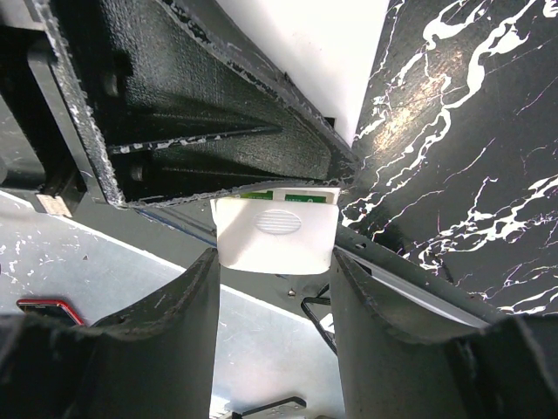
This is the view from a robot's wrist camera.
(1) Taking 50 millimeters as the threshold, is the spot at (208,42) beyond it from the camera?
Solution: Yes
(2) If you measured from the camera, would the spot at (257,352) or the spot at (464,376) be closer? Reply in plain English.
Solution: I'd say the spot at (464,376).
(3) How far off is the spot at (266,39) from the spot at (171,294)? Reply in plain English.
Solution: Around 74 millimeters.
